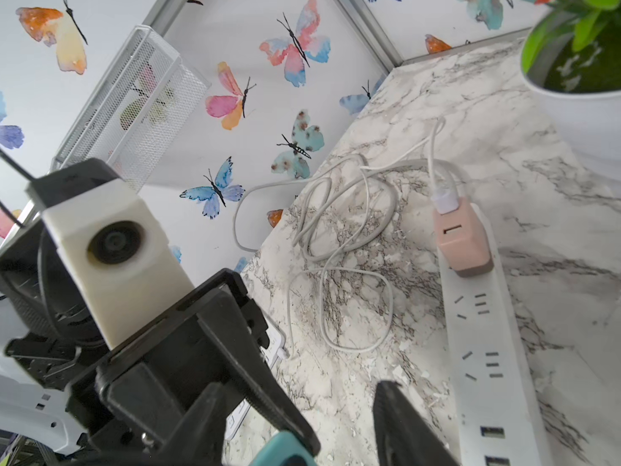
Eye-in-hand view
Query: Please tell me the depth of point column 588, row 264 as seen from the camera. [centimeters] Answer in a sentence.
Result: Its depth is about 20.8 centimetres.
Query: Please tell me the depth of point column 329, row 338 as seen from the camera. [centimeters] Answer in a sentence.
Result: Its depth is about 34.4 centimetres.
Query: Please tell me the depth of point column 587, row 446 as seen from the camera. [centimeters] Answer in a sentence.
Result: Its depth is about 16.4 centimetres.
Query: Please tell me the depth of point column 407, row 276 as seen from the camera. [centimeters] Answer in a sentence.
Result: Its depth is about 31.1 centimetres.
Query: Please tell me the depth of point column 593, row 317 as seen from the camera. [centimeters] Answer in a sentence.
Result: Its depth is about 19.1 centimetres.
